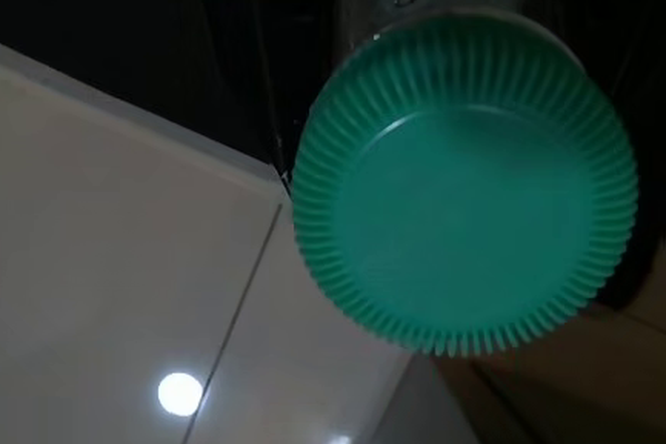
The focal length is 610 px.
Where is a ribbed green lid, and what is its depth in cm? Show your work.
Pixel: (465, 182)
Opposite edges: (340, 68), (579, 307)
Size in the image = sqrt((579 - 340)^2 + (307 - 68)^2) = 338 px
True size ≈ 3.8 cm
Depth = focal length * true size / size in the image = 610 * 3.8 / 338 = 6.9 cm
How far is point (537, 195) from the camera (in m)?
0.064
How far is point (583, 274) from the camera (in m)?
0.068
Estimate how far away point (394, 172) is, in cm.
6.3
